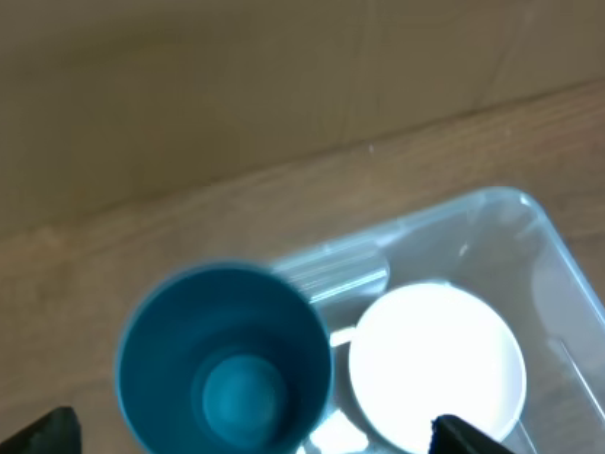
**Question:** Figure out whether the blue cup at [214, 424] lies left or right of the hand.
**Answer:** left

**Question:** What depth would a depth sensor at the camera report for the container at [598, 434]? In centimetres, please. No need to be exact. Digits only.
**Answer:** 31

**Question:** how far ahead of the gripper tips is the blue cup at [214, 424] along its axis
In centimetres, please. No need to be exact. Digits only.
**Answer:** 17

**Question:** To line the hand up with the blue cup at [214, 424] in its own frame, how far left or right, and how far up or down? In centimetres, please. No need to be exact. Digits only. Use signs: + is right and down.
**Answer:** (-3, 17)

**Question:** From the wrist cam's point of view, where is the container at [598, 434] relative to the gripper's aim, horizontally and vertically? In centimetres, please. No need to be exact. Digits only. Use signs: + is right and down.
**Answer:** (22, 16)

